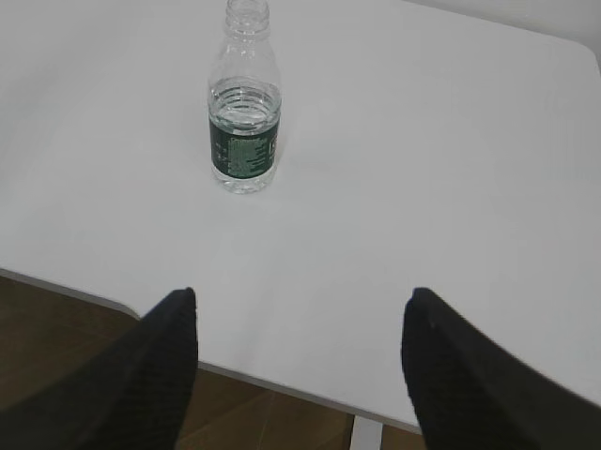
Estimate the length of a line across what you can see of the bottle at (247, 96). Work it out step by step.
True size ≈ 5.8 cm
Opposite edges: (208, 96), (282, 96)
Apparent size = 282 - 208 = 74 px
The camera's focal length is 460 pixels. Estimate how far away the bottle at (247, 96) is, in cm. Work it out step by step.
Distance = focal length · true size / apparent size = 460 · 5.8 / 74 = 36.1 cm
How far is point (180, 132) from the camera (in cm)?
47.0
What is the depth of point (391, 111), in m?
0.532
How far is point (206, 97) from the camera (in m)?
0.506
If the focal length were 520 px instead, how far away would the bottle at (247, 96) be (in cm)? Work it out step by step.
Distance = focal length · true size / apparent size = 520 · 5.8 / 74 = 40.8 cm
